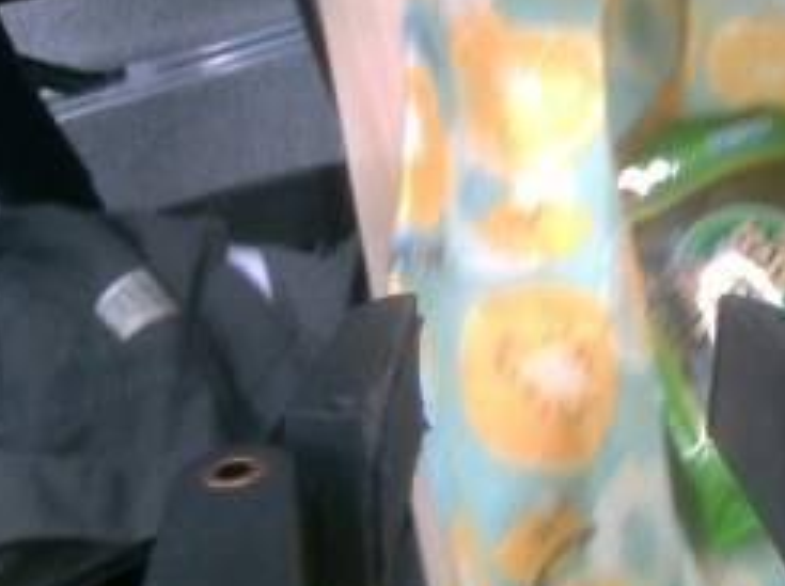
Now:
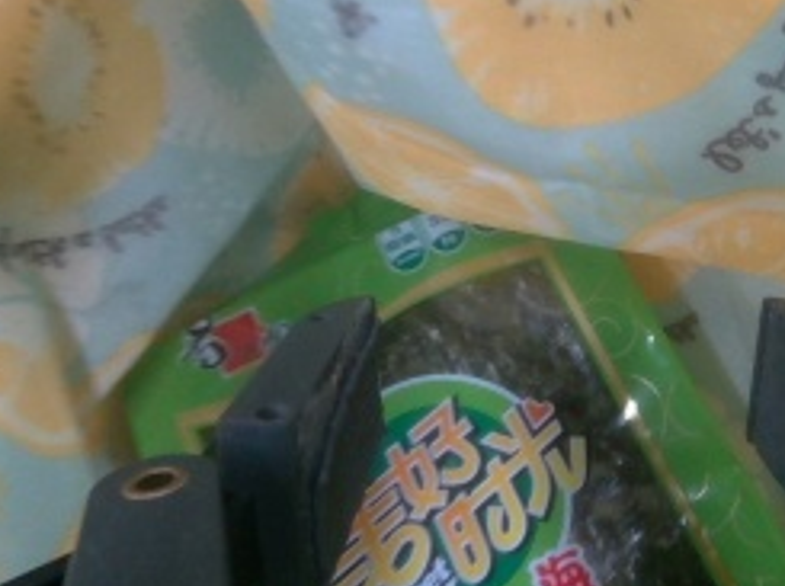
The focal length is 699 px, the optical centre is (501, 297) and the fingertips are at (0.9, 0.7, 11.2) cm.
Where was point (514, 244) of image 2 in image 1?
out of view
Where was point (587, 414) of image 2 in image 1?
out of view
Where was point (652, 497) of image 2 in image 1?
out of view
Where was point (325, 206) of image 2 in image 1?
[671, 122]
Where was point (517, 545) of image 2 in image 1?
out of view
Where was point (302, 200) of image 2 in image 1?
[654, 114]
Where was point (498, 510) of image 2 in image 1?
out of view
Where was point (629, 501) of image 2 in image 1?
out of view
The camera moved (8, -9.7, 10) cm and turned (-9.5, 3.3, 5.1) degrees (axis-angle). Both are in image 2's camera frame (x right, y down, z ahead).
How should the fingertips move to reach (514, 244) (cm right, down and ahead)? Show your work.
In image 1: out of view, so can't triangulate
Estimated depth ≈ 15.0 cm
Right of the camera = (x − centre x) × depth ÷ focal length = (514 − 501) × 15.0 ÷ 699 = 0.3 cm
Down from the camera = (y − centre y) × depth ÷ focal length = (244 − 297) × 15.0 ÷ 699 = -1.1 cm
From the fingertips = (right, down, depth) − fingertips = (0.3, -1.1, 15.0) − (0.9, 0.7, 11.2) = (-0.6, -1.8, 3.8) cm
Between the fingers? no
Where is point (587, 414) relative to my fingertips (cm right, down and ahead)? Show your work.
In image 1: out of view, so can't triangulate
Estimated depth ≈ 13.7 cm
Right of the camera = (x − centre x) × depth ÷ focal length = (587 − 501) × 13.7 ÷ 699 = 1.7 cm
Down from the camera = (y − centre y) × depth ÷ focal length = (414 − 297) × 13.7 ÷ 699 = 2.3 cm
From the fingertips = (right, down, depth) − fingertips = (1.7, 2.3, 13.7) − (0.9, 0.7, 11.2) = (0.8, 1.6, 2.5) cm
Between the fingers? no
